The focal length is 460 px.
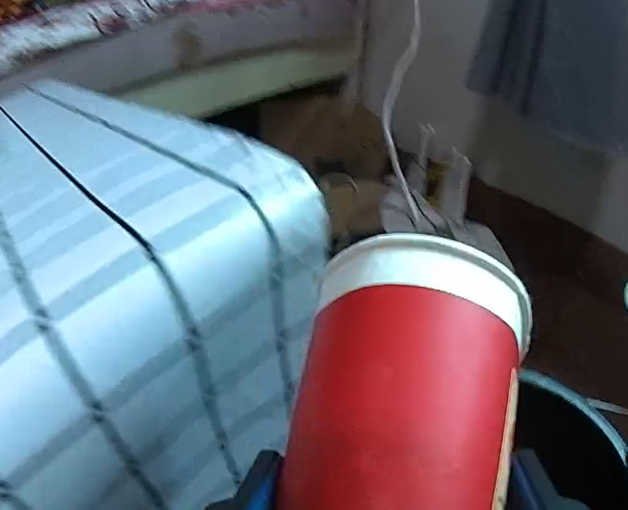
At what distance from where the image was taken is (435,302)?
100 mm

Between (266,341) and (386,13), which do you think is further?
(386,13)

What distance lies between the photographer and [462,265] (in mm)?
106

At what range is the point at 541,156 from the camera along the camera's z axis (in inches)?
32.45

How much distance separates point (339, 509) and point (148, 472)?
0.13 meters

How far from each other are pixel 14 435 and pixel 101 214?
0.10 metres

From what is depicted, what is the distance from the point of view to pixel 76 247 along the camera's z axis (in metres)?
0.17

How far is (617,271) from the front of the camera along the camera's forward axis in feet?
2.49

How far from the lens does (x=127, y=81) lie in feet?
2.17

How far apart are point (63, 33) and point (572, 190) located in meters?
0.93

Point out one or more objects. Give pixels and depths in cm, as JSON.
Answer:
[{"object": "red paper cup", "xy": [400, 417], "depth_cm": 8.5}]

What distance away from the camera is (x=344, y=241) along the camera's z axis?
888mm

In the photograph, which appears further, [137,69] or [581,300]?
[581,300]

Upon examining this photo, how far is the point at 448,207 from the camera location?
2.925 ft

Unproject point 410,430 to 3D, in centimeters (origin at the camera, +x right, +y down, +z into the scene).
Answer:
(1.8, 3.4, 8.3)

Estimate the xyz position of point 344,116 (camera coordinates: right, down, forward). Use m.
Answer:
(0.063, -0.329, 1.055)

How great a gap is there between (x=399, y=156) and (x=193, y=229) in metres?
0.98

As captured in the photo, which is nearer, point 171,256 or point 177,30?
point 171,256
